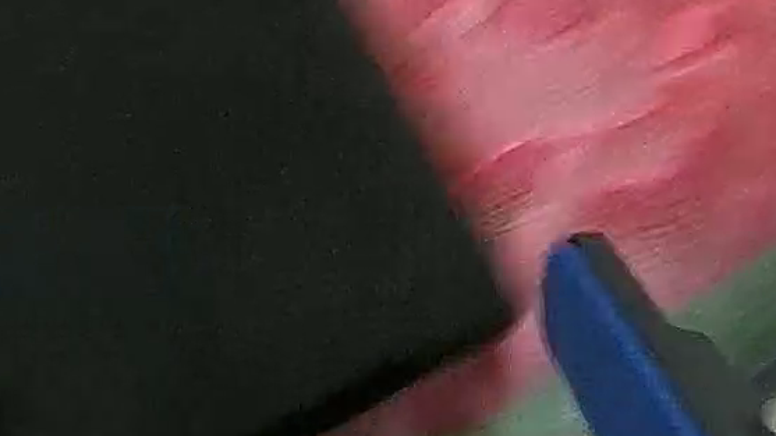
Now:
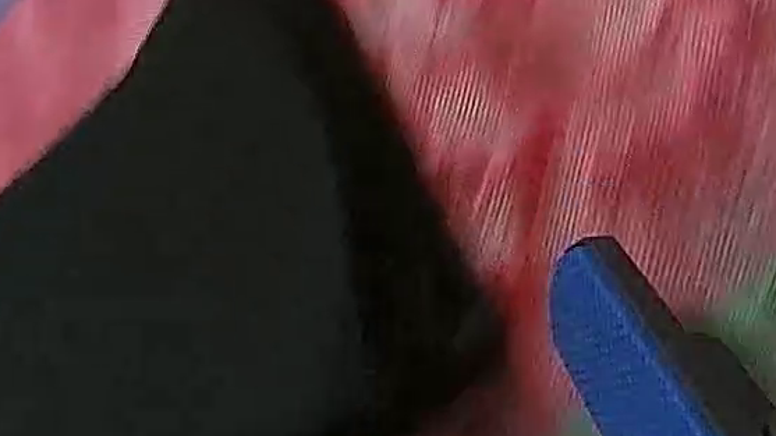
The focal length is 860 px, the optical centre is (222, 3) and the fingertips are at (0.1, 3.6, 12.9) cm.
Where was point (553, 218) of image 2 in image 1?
[541, 218]
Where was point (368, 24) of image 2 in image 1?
out of view
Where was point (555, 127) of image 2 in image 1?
[545, 148]
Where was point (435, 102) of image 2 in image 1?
[422, 91]
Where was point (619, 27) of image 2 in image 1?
[610, 93]
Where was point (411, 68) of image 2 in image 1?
[394, 52]
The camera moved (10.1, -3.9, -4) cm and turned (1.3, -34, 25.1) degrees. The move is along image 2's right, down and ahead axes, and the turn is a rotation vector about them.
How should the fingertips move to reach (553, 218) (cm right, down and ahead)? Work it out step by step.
In image 1: (541, 218)
Lens distortion: large, but it mostly cancels out here
With the camera's turn undone = (541, 218) rotated by (-1.3, 34, -25.1) degrees = (1546, -36)
Parallax in x = 1546 − 553 = 993 px
Pixels from centre = 1546 − 222 = 1324 px
Depth = (focal length × move right − pixels from centre × move ahead) / parallax = (860 × 10.1 − 1324 × (-4)) / 993 = (8686 − (-5296)) / 993 = 13982 / 993 = 14.1 cm
Right of the camera ≈ 5.9 cm
Down from the camera ≈ 3.8 cm
Offset = (right, down, depth) − fingertips = (5.9, 3.8, 14.1) − (0.1, 3.6, 12.9) = (5.8, 0.2, 1.2) cm
Between the fingers? no
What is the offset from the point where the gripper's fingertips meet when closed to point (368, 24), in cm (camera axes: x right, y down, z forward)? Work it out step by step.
In image 1: out of view, so can't triangulate
Estimated depth ≈ 19.7 cm
Right of the camera = (x − centre x) × depth / focal length = (368 − 222) × 19.7 / 860 = 3.3 cm
Down from the camera = (y − centre y) × depth / focal length = (24 − 3) × 19.7 / 860 = 0.5 cm
Offset = (right, down, depth) − fingertips = (3.3, 0.5, 19.7) − (0.1, 3.6, 12.9) = (3.2, -3.1, 6.8) cm
Between the fingers? no
